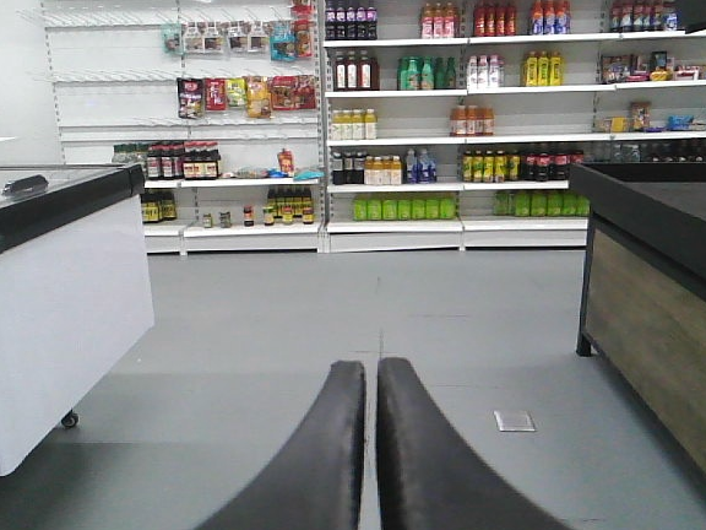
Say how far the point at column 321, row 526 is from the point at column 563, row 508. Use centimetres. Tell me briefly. Around 168 cm, point to point.
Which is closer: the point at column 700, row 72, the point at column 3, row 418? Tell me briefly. Looks like the point at column 3, row 418.
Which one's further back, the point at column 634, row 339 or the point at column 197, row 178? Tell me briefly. Probably the point at column 197, row 178.
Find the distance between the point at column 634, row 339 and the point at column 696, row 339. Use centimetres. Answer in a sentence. They're about 38 cm apart.
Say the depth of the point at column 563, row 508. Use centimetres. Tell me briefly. Somewhere near 154 cm.
